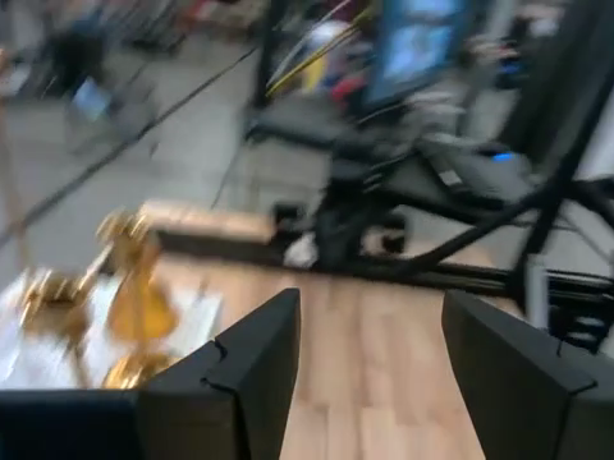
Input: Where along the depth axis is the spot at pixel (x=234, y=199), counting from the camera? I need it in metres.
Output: Its depth is about 2.803 m.
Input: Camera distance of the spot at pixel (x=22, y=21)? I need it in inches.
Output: 125.8 in from the camera.
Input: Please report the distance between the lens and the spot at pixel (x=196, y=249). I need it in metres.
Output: The depth is 0.779 m.
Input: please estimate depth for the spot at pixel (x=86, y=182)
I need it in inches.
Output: About 107.1 in from the camera.
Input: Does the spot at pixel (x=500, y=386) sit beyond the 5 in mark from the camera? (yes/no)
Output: No
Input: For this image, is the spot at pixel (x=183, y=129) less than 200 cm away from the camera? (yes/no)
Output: No
